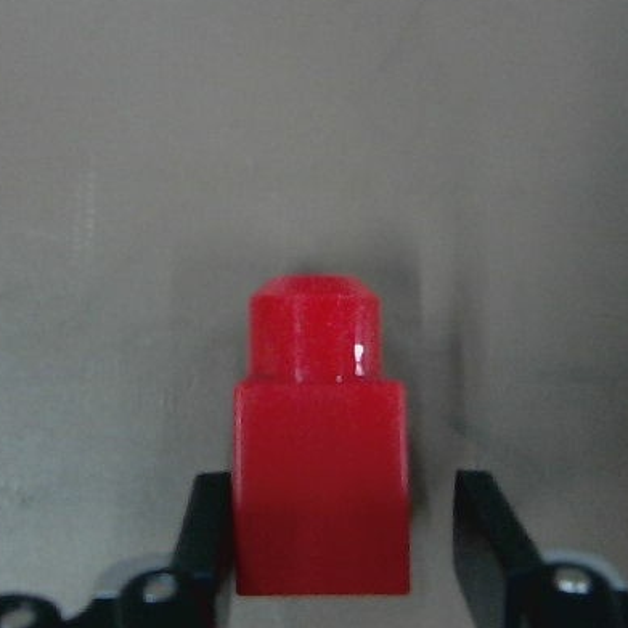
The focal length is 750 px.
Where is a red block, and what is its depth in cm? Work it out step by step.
Location: (322, 469)
Edges: (321, 277), (321, 593)
Size in the image = 593 - 277 = 316 px
Physical size ≈ 6.0 cm
Distance = focal length × physical size / size in the image = 750 × 6.0 / 316 = 14.2 cm
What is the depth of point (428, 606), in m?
0.164
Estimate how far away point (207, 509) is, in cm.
14.0
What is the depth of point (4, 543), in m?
0.164
